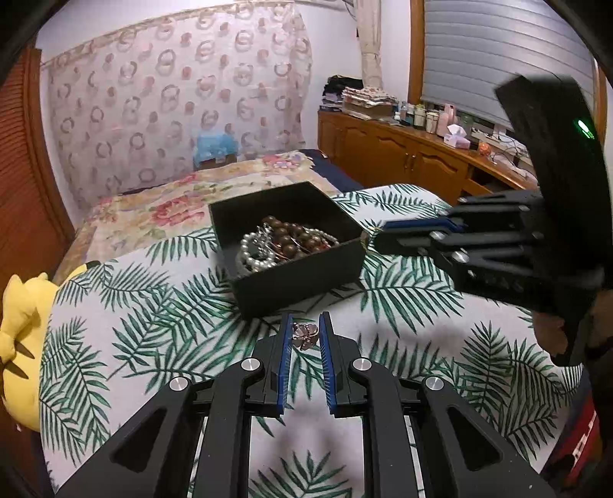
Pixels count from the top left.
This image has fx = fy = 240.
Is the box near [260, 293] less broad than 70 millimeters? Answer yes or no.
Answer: no
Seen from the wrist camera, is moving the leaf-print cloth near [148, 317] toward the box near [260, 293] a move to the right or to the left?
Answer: right
